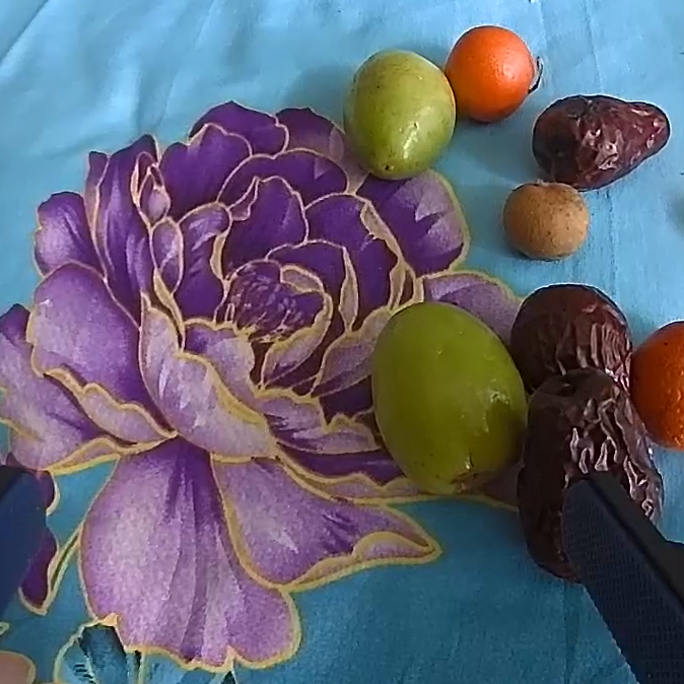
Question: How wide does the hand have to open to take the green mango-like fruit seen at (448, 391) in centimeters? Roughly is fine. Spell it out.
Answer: Four centimetres

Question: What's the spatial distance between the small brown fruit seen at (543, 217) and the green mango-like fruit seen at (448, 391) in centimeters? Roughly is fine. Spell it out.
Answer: Seven centimetres

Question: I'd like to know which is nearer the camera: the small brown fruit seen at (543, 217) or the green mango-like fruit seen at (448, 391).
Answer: The green mango-like fruit

